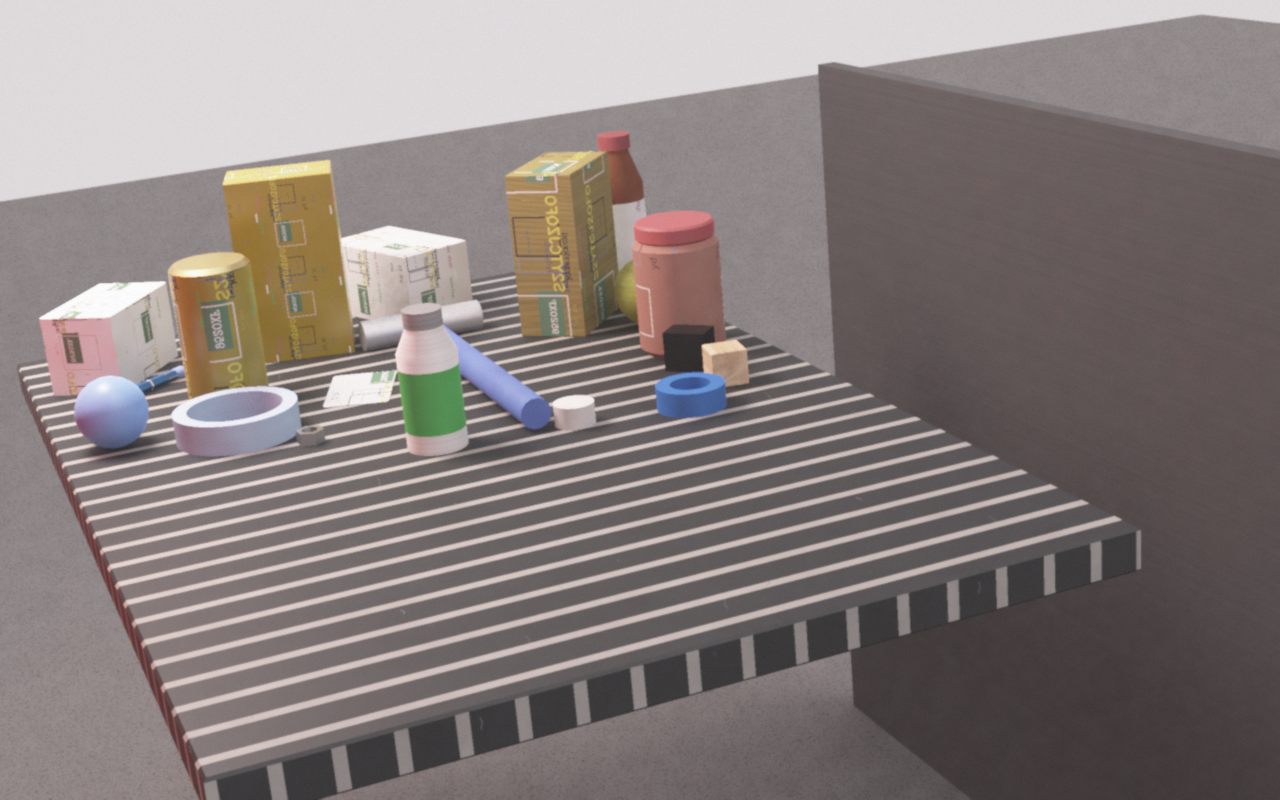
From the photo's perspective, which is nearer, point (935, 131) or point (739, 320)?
point (935, 131)

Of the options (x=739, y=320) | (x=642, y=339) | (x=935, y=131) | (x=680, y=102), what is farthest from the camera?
(x=680, y=102)

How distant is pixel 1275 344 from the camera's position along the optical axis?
56.96 inches

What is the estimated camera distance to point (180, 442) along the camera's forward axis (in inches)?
58.25

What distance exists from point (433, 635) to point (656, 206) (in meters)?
3.925

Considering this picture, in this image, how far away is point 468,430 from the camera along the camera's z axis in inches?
57.89

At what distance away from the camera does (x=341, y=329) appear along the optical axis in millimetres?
1696

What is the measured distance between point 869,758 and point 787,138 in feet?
12.422

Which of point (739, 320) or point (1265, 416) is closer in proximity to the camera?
point (1265, 416)

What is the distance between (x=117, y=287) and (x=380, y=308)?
0.784 feet

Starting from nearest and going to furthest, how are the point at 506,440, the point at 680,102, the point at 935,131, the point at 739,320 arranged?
the point at 506,440, the point at 935,131, the point at 739,320, the point at 680,102

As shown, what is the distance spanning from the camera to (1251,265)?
1.454 metres

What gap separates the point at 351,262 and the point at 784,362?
0.468 m

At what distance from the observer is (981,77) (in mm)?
6487

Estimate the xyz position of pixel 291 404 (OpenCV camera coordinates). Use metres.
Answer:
(-0.274, 0.004, 1.493)

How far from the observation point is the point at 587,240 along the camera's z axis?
1.687 metres

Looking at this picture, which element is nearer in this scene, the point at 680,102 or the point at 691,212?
the point at 691,212

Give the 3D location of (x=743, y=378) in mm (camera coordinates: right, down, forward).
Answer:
(83, -17, 1519)

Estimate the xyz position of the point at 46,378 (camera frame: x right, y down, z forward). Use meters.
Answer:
(-0.534, -0.019, 1.711)

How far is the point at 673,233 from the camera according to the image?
5.129 ft

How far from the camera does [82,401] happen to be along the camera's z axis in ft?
4.847

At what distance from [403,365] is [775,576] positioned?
0.382m

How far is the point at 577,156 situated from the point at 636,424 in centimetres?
36.4
